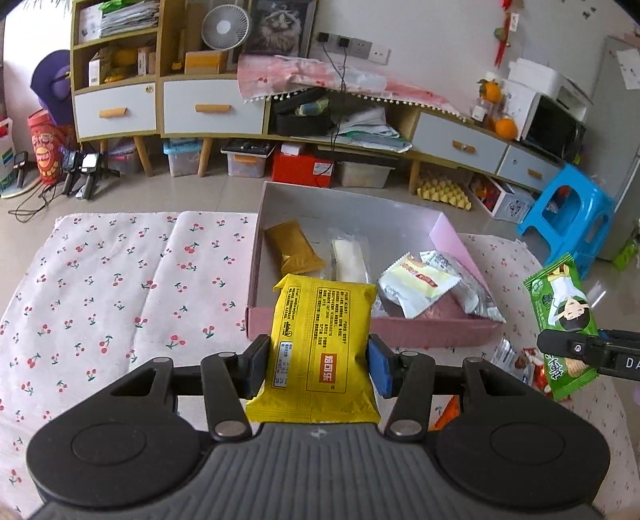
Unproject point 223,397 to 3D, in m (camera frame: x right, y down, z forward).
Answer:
(-0.025, 0.034, 0.072)

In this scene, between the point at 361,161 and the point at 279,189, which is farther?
the point at 361,161

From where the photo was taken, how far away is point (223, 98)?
2.737 feet

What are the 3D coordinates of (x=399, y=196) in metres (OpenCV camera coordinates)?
(0.346, -0.318, 1.193)

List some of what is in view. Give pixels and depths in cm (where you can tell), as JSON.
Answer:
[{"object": "clear-wrapped white bar", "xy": [350, 258]}, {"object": "pink box", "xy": [375, 328]}, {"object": "white packet", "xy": [416, 286], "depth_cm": 27.1}, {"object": "cherry-print cloth", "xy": [100, 288], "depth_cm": 24.9}, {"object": "yellow snack pack", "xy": [322, 352], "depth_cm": 13.0}, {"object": "brown packet", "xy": [292, 250], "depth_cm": 29.0}]

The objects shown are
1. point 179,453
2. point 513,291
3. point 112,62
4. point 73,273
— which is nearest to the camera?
point 179,453

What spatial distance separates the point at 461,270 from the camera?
12.27 inches

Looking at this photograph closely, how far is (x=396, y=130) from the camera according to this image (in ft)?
3.649

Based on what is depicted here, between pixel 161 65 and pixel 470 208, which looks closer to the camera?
pixel 161 65

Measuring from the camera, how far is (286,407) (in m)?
0.117

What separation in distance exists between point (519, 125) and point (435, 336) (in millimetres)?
1248

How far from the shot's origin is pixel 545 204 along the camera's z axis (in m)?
1.079

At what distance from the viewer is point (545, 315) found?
18.8cm

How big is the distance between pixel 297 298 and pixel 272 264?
16.8 centimetres

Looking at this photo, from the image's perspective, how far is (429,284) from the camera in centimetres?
26.6

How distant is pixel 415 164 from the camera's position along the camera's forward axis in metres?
1.128

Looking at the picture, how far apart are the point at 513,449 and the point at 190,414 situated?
0.209m

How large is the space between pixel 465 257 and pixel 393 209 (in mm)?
117
